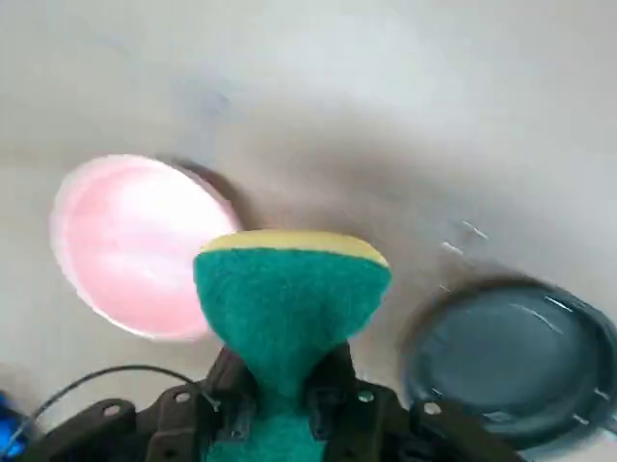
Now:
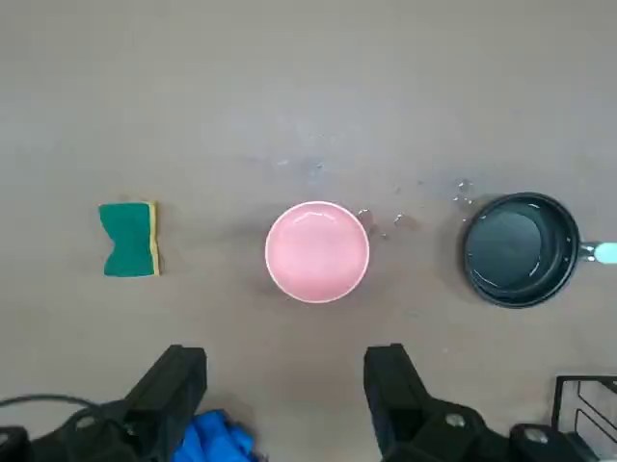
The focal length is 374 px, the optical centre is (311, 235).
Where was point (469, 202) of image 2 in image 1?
[461, 263]
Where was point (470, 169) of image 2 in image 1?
[491, 209]
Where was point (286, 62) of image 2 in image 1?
out of view
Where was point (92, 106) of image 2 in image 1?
out of view
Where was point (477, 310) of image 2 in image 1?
hidden
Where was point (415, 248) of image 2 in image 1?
hidden
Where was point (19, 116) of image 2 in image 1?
out of view
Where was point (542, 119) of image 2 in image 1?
out of view
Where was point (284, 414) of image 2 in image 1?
hidden
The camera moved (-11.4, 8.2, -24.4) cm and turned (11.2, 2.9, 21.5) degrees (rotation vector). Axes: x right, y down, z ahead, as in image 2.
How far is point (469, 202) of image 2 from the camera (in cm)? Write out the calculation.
In image 1: (461, 263)
Lens distortion: small
With the camera's turn undone = (461, 263) rotated by (-11.2, -2.9, -21.5) degrees = (456, 281)
Parallax in y = 281 - 202 = 79 px
Pixels from centre = 281 - 235 = 46 px
Depth = (focal length * move down - pixels from centre * move ahead) / parallax = (374 * 8.2 - 46 * (-24.4)) / 79 = (3066.8 - (-1122.4)) / 79 = 4189.2 / 79 = 53.0 cm
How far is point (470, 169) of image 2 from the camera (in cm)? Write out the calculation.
In image 1: (491, 209)
Lens distortion: small
With the camera's turn undone = (491, 209) rotated by (-11.2, -2.9, -21.5) degrees = (459, 222)
Parallax in y = 222 - 169 = 53 px
Pixels from centre = 222 - 235 = -13 px
Depth = (focal length * move down - pixels from centre * move ahead) / parallax = (374 * 8.2 - (-13) * (-24.4)) / 53 = (3066.8 - 317.2) / 53 = 2749.6 / 53 = 51.9 cm
